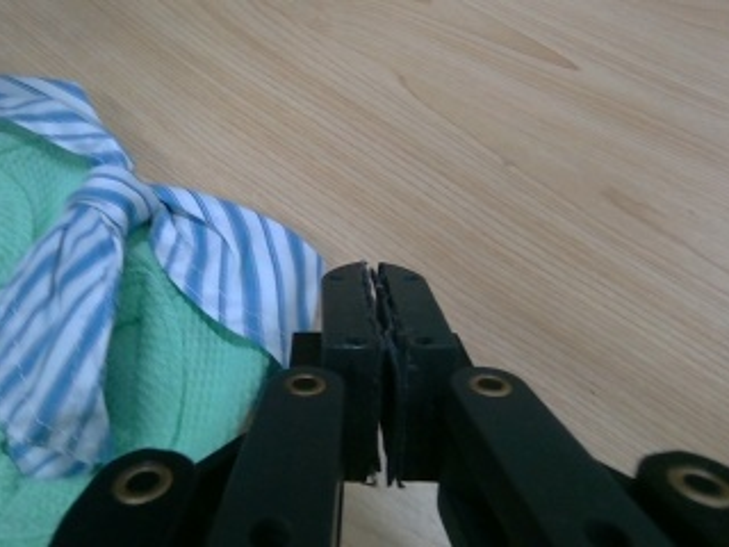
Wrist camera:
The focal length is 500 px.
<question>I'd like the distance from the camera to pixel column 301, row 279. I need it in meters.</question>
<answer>around 0.139 meters</answer>
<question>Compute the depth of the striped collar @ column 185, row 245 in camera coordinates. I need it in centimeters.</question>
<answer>around 14.0 centimeters</answer>
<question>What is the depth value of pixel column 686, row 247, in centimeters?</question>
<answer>around 17.3 centimeters</answer>
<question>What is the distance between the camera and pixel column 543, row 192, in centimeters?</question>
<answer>around 18.0 centimeters</answer>
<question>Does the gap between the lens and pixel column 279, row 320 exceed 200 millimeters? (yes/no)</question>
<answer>no</answer>
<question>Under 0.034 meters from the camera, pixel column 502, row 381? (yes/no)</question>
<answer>no</answer>
